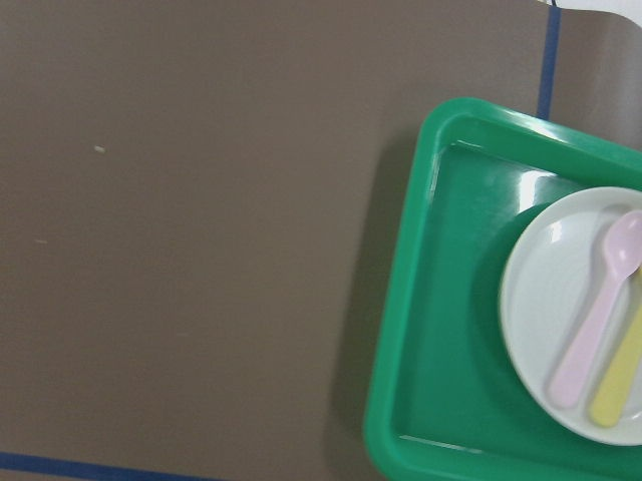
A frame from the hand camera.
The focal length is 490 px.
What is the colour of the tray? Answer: The tray is green.
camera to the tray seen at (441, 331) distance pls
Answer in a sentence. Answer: I'd estimate 13.1 in.
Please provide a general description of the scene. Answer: A rimmed tray rests on a brown surface marked with blue lines, and it extends beyond the right side of the view. On the tray is a round white plate holding a pink spoon and a yellow utensil, both partly cut off by the edge of the image. The left part of the surface is largely empty.
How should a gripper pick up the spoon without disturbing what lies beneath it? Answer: It should grasp the spoon gently by its handle and lift it straight up.
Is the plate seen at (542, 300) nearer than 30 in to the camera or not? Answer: Yes.
